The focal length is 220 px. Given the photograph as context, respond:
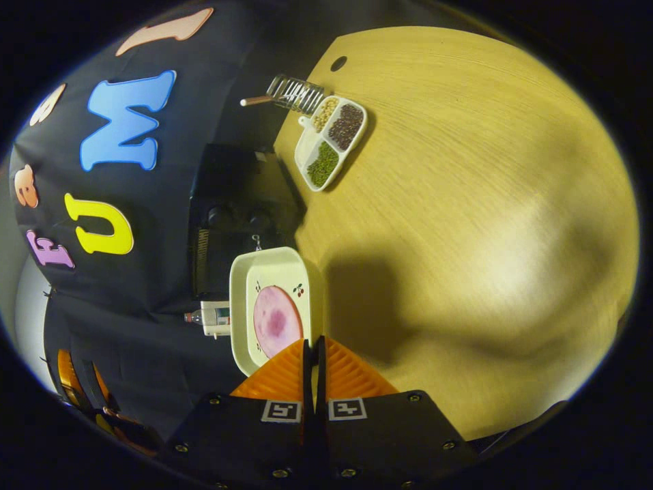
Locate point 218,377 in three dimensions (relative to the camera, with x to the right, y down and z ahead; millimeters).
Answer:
(-647, 932, 985)

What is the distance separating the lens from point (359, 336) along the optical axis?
0.803 feet

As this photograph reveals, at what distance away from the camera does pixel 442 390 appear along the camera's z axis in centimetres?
13.8

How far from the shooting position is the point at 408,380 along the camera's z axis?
0.17 metres

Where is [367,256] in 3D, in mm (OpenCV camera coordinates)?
(47, 14, 245)

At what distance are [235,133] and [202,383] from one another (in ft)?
4.96

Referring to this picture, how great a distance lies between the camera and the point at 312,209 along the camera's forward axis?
0.35m

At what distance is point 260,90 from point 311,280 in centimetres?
54.2

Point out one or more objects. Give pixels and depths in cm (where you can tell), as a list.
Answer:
- white square plate (271,272): 19.5 cm
- oven (233,204): 29.6 cm
- small wire rack (295,91)
- wooden table (472,204): 14.3 cm

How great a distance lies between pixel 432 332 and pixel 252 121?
1.997 feet

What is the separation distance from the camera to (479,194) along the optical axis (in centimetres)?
13.7

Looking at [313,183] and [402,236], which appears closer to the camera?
[402,236]

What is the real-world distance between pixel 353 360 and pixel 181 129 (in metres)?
0.63

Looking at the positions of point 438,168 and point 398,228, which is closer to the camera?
point 438,168

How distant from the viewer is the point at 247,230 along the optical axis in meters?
0.35

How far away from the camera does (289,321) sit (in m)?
0.16

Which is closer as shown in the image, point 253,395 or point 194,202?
point 253,395

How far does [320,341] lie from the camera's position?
5.01 inches
